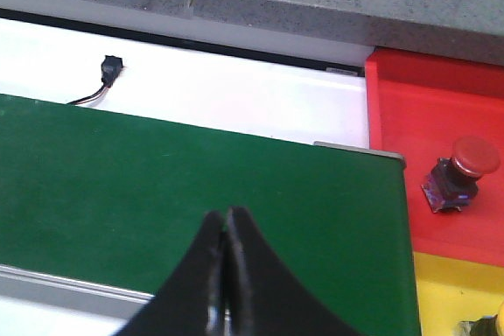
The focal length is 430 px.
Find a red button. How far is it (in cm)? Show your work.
Pixel: (476, 159)
Endpoints: (476, 136), (476, 177)
Size in the image = 177 − 136 = 41 px
Physical size ≈ 3.6 cm
Distance = focal length × physical size / size in the image = 430 × 3.6 / 41 = 37.8 cm
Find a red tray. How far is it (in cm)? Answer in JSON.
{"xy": [428, 101], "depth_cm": 51.1}
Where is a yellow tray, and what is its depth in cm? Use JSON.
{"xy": [457, 290], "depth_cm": 36.7}
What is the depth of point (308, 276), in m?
0.302
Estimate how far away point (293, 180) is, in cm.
34.9
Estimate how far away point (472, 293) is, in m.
0.366
